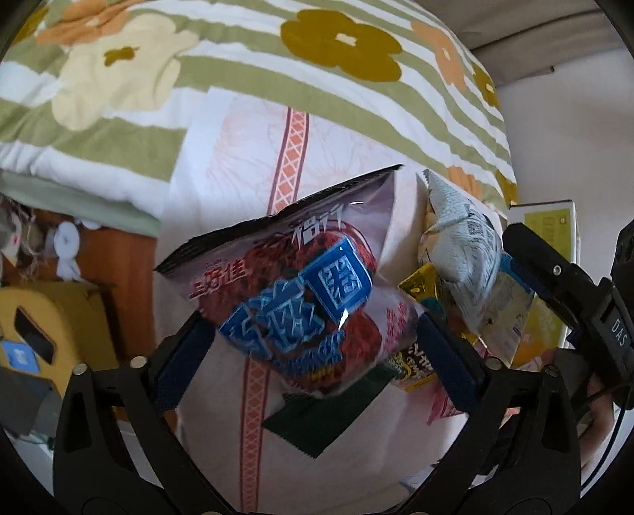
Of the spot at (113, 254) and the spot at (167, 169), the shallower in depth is the spot at (167, 169).
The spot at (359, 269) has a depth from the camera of 8.1 cm.
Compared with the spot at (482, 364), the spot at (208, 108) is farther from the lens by 6.9 cm.
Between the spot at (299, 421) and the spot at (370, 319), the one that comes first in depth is the spot at (370, 319).
